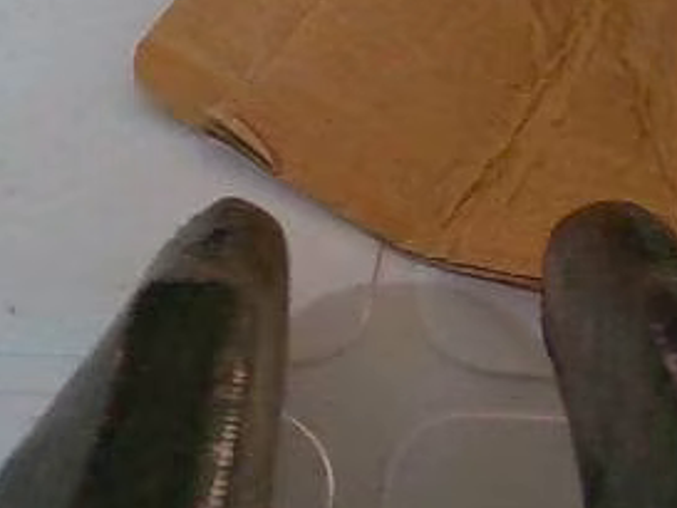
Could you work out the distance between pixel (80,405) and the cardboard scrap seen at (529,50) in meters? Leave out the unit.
0.101
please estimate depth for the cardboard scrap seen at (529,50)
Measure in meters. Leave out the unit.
0.149
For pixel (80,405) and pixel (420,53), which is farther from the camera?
pixel (420,53)
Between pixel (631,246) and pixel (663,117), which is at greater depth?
pixel (663,117)
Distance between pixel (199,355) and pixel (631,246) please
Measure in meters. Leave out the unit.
0.038
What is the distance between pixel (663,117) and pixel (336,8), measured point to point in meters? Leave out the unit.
0.051
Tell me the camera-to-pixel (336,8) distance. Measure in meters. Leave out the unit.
0.151
